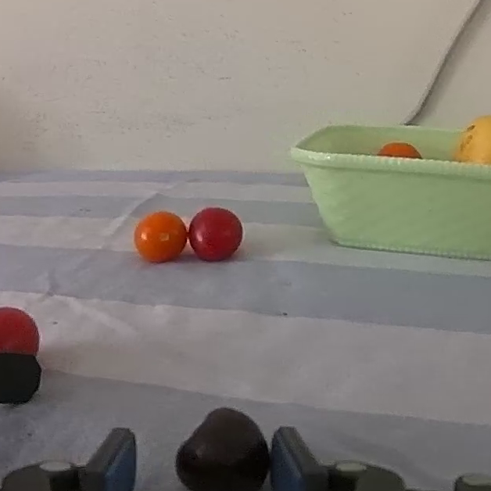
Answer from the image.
- the red tomato at (216, 234) width across: 2.8cm
- the orange tomato at (159, 238) measured width: 2.8cm
- farther target (the dark purple fruit at (224, 460), the light green basket at (442, 206)): the light green basket
- the orange tomato at (159, 238) depth: 30.5cm
